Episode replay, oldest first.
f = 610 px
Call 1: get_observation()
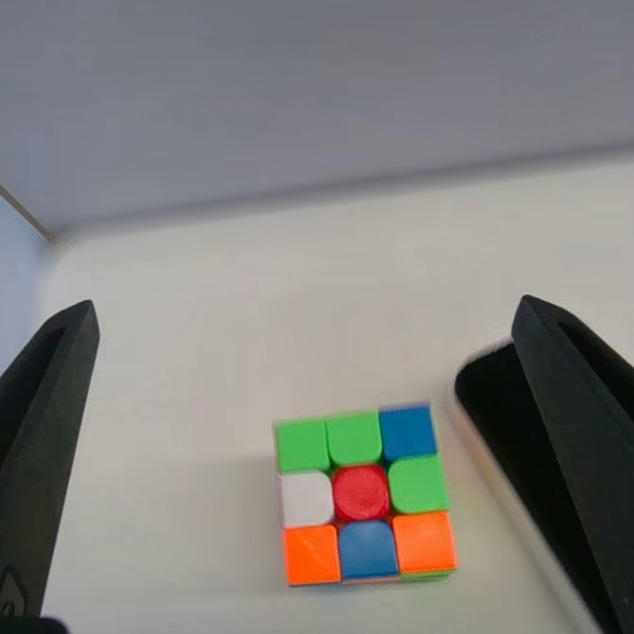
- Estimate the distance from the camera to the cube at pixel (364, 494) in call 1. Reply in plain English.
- Depth: 21.1 cm.
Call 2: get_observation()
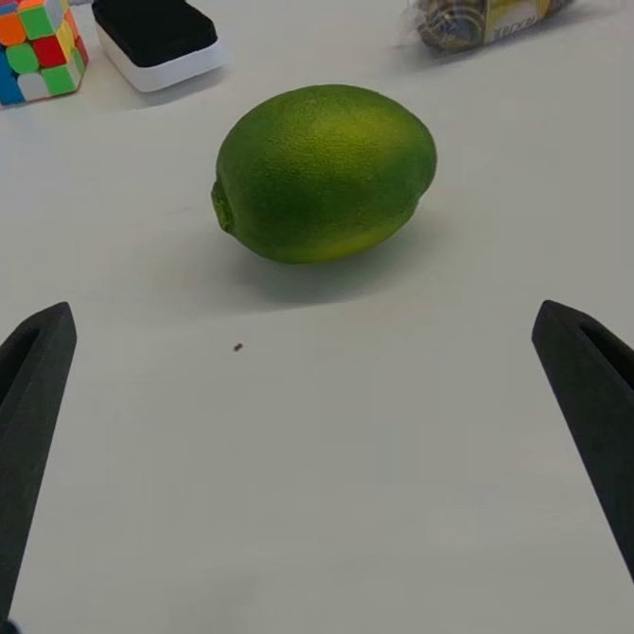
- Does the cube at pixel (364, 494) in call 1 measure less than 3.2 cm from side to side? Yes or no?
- no
